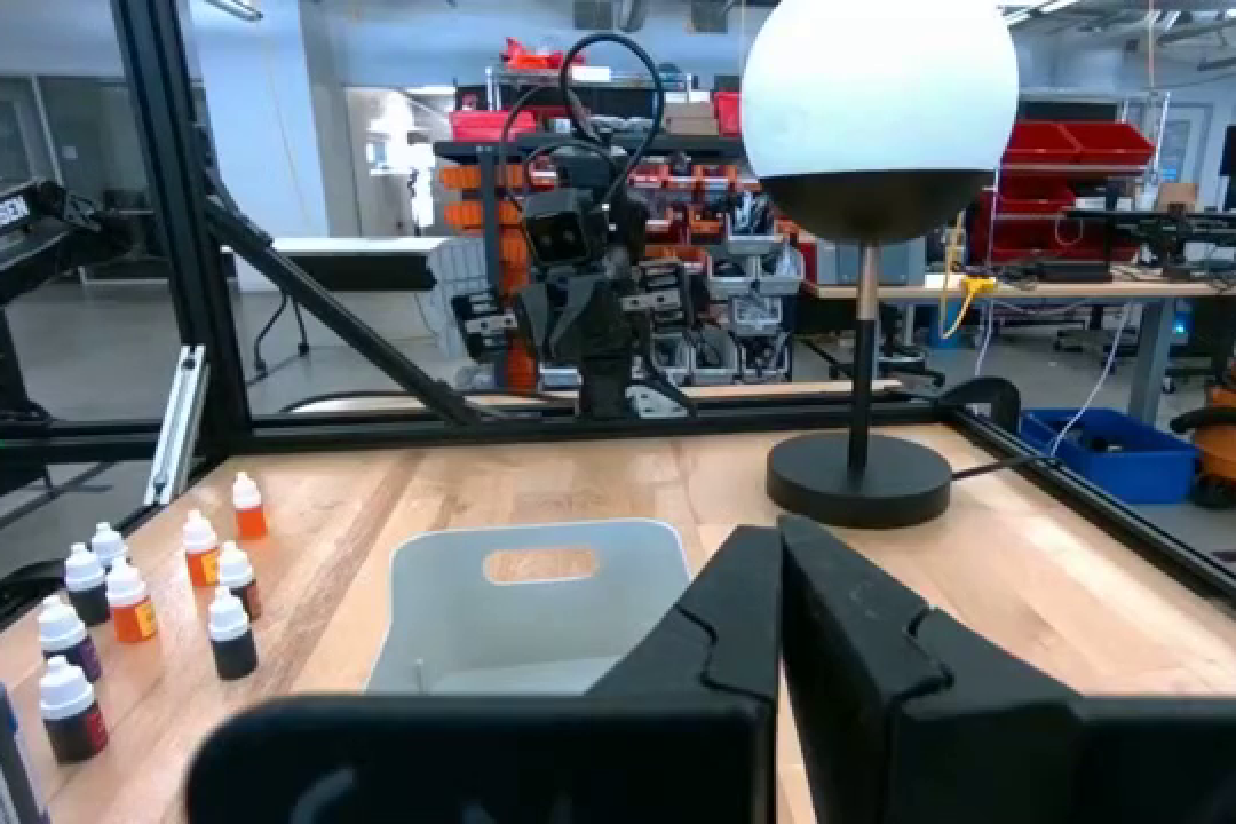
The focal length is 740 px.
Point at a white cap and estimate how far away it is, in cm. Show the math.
Pixel: (67, 694)
Endpoints: (66, 658), (66, 717)
Size in pixels = 717 − 658 = 59 px
True size ≈ 2.5 cm
Depth = focal length × true size / size in pixels = 740 × 2.5 / 59 = 31.4 cm
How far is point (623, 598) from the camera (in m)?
0.388
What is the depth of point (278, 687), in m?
0.378
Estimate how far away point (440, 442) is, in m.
0.721
